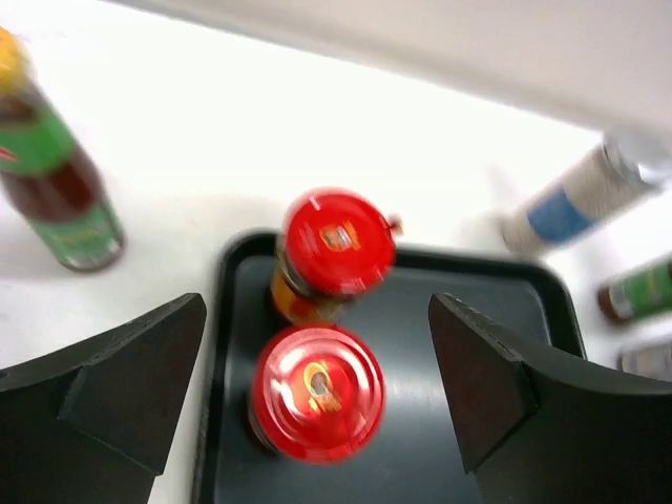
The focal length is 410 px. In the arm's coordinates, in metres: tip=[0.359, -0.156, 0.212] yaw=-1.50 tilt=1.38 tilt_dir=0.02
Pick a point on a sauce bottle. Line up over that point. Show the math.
Sauce bottle: at (58, 179)
Where the gripper would land: (284, 348)
Offset right in the image ~ -0.130 m
Offset up in the image ~ 0.089 m
Image right, in the arm's axes = (cos(yaw), sin(yaw)) = (cos(-1.50), sin(-1.50)) = (0.071, -0.997)
Image up, in the arm's axes = (-sin(yaw), cos(yaw)) = (0.997, 0.071)
Move = offset right * image right + offset up * image up = -0.130 * (0.071, -0.997) + 0.089 * (0.997, 0.071) = (0.080, 0.136) m
New position = tip + move = (0.359, -0.156) + (0.080, 0.136) = (0.439, -0.020) m
Distance to move = sqrt(0.080**2 + 0.136**2) = 0.158 m
Lined up to begin with (within 0.02 m)? 0.158 >= 0.02, so no
